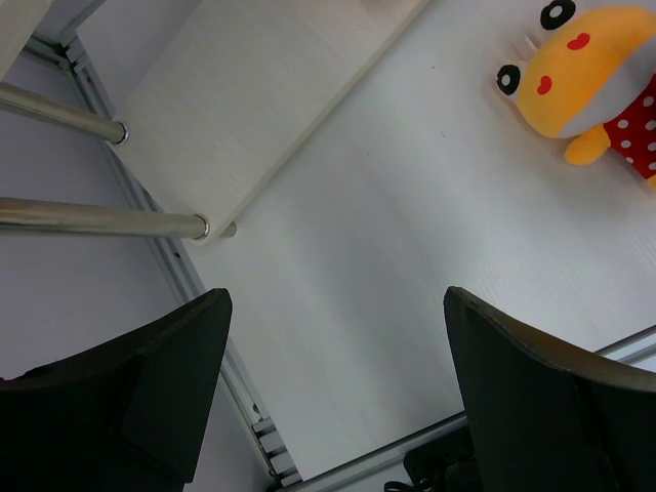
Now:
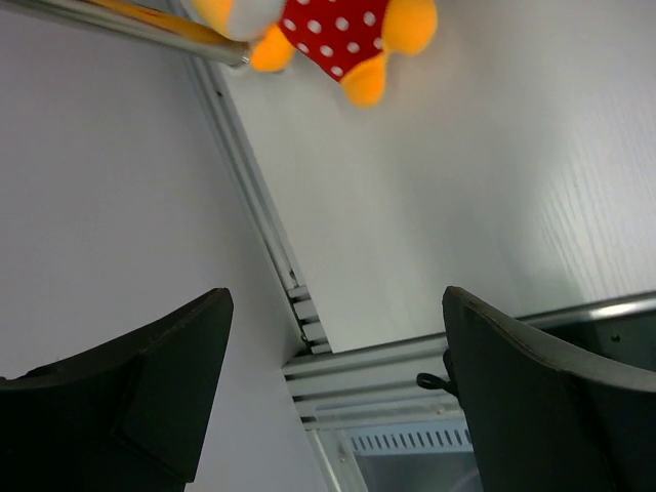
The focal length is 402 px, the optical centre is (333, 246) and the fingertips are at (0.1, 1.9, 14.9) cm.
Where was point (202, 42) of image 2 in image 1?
[173, 226]
